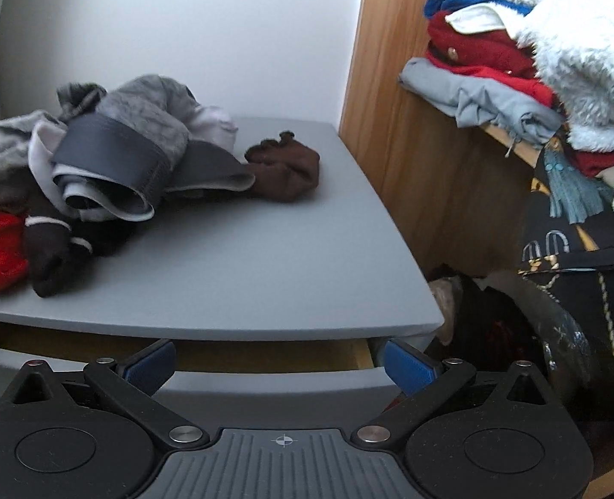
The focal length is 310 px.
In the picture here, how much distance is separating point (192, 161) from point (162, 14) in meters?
0.333

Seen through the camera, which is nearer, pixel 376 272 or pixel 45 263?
pixel 45 263

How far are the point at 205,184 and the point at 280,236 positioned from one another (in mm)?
66

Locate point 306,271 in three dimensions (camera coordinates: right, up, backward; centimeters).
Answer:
(-0.1, -1.4, -21.1)

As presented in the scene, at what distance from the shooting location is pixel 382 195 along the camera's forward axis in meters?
0.559

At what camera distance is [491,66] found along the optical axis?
25.6 centimetres

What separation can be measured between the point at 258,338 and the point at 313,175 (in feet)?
0.523

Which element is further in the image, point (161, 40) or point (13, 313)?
point (161, 40)

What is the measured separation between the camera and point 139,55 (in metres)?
0.372

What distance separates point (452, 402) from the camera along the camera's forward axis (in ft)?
0.226

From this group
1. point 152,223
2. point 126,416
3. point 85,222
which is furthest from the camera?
point 152,223

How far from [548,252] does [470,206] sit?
1.524ft

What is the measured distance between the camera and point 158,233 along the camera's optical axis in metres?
0.216

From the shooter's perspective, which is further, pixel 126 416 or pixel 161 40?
pixel 161 40

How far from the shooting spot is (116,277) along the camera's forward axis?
176 mm

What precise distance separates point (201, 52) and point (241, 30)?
2.64 inches

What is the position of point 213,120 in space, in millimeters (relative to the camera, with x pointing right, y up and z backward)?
(-90, 129, -292)

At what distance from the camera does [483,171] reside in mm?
540

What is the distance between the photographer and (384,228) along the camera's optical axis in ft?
0.873

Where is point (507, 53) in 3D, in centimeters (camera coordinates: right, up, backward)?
(20.4, 19.5, -22.8)

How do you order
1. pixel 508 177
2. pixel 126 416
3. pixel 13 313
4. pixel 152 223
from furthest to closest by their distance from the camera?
pixel 508 177, pixel 152 223, pixel 13 313, pixel 126 416

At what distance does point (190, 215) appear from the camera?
23.7 cm

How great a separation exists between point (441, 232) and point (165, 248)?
0.567m
